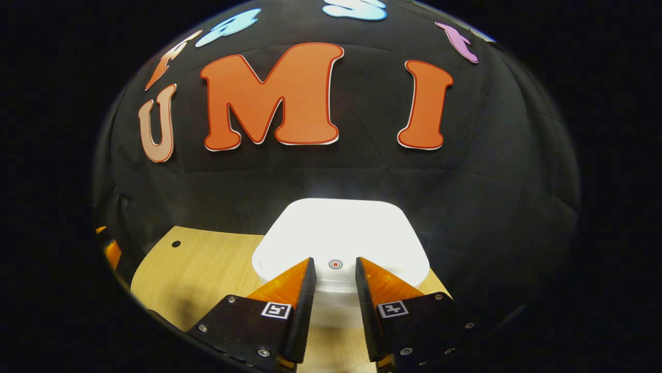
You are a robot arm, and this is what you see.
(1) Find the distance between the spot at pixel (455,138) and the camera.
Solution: It's 14.8 in away.
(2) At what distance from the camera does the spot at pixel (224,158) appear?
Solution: Its depth is about 14.5 in.
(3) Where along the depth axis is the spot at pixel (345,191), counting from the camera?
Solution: Somewhere near 18.5 in.
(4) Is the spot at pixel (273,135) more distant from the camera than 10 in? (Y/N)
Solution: Y
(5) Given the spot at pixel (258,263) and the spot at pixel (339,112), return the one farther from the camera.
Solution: I think the spot at pixel (339,112).
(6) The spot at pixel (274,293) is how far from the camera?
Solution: 3.3 in.
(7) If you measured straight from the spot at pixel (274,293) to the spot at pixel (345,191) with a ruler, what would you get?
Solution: About 15.8 in apart.
